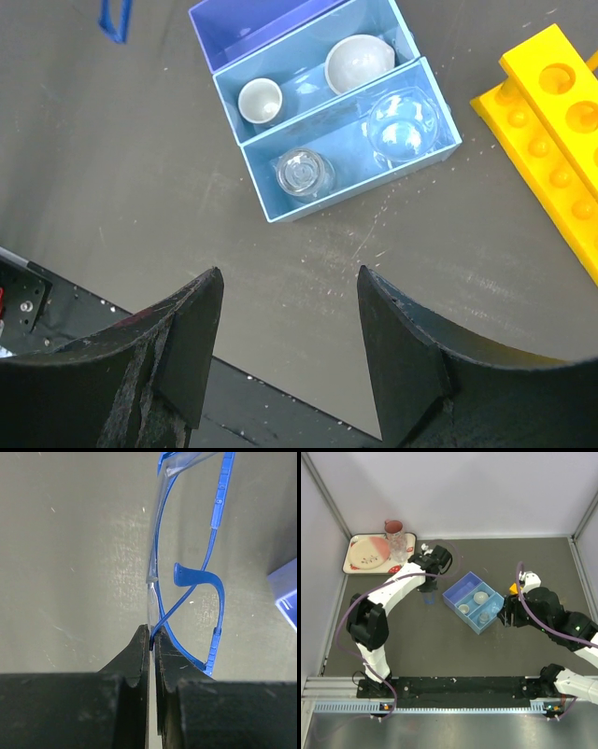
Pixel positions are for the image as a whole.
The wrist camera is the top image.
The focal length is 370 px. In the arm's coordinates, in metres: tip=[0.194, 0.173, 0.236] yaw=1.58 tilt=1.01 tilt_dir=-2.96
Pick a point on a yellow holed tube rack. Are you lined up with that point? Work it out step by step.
Yellow holed tube rack: pixel (547, 121)
Spot straight below the gripper: (351, 271)
Error right in the picture ≈ 0.147 m
Error up in the picture ≈ 0.104 m
Picture right, in the arm's axes = (cos(yaw), sin(yaw)) = (cos(1.58), sin(1.58)) = (-0.009, 1.000)
Picture up, in the arm's axes = (-sin(yaw), cos(yaw)) = (-1.000, -0.009)
Move = error right × picture right + error up × picture up = 0.147 × (-0.009, 1.000) + 0.104 × (-1.000, -0.009) = (-0.105, 0.146) m
Goal = tip + move = (0.194, 0.173) + (-0.105, 0.146) = (0.089, 0.319) m
Length of the move = √((-0.105)² + 0.146²) = 0.180 m
Lined up (within 0.02 m)? 0.180 ≥ 0.02, so no
